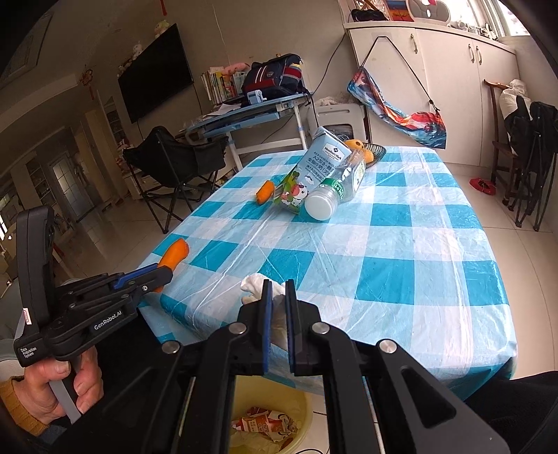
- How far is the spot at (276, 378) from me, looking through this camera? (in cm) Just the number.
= 23.9
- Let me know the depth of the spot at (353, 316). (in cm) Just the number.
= 16.2
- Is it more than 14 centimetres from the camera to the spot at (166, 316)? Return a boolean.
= True
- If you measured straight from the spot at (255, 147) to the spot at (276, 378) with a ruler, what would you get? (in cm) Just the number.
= 155.8
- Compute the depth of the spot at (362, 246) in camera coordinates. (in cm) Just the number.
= 22.8
